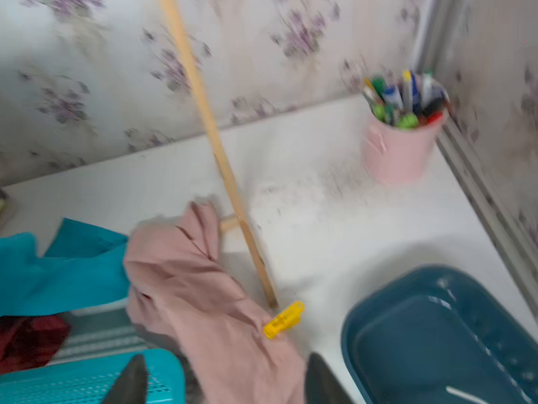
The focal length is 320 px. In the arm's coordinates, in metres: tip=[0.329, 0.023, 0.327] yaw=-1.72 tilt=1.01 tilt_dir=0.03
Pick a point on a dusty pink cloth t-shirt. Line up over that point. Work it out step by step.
Dusty pink cloth t-shirt: pixel (210, 300)
Where the gripper would land: (303, 384)
Offset right in the image ≈ -0.100 m
Offset up in the image ≈ 0.083 m
Image right, in the arm's axes = (cos(yaw), sin(yaw)) = (cos(-1.72), sin(-1.72)) = (-0.149, -0.989)
Image up, in the arm's axes = (-sin(yaw), cos(yaw)) = (0.989, -0.149)
Move = offset right × image right + offset up × image up = -0.100 × (-0.149, -0.989) + 0.083 × (0.989, -0.149) = (0.097, 0.087) m
Goal = tip + move = (0.329, 0.023) + (0.097, 0.087) = (0.426, 0.110) m
Length of the move = √(0.097² + 0.087²) = 0.130 m
Lined up before moving (within 0.02 m)? 0.130 ≥ 0.02, so no
